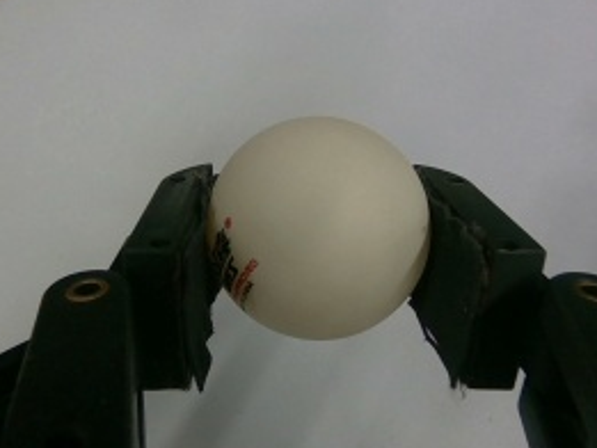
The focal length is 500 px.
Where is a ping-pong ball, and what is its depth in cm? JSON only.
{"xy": [321, 211], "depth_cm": 6.7}
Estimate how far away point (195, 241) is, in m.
0.073
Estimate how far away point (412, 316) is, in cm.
18.2
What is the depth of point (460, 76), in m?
0.232
